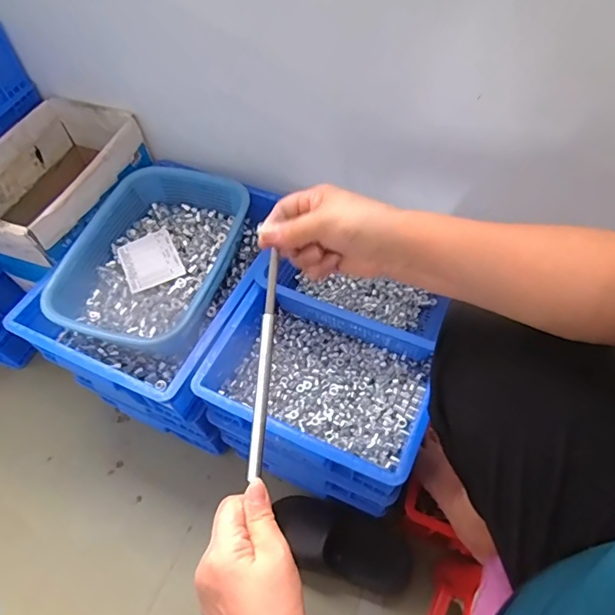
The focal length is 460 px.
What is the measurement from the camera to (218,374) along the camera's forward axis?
0.703 metres

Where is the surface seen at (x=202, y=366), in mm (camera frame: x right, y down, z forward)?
(-144, 81, 631)

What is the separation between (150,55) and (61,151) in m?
0.324

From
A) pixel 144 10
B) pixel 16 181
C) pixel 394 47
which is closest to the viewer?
pixel 394 47

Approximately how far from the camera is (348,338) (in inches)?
28.85

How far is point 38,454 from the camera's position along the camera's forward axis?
35.56 inches

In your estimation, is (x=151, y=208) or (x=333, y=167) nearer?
(x=333, y=167)

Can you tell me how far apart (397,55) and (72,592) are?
0.942 meters

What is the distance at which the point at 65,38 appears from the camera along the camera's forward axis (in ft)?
2.427

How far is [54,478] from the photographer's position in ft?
2.860

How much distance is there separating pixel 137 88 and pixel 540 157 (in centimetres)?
64.9

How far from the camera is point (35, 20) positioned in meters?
0.731

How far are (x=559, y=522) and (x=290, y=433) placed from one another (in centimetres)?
30.3

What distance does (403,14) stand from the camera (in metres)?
0.533

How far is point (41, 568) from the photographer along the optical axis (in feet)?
2.541

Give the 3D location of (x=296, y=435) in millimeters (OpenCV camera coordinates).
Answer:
(-14, 163, 585)

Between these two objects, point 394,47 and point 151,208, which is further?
point 151,208

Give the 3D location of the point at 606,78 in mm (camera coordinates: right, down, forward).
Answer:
(331, -255, 509)

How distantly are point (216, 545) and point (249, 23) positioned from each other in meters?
0.636

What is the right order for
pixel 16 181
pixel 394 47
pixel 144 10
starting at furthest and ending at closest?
1. pixel 16 181
2. pixel 144 10
3. pixel 394 47

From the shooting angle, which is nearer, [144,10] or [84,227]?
[144,10]

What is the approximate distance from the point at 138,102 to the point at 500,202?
2.085 feet

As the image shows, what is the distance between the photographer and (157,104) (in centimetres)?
79.6
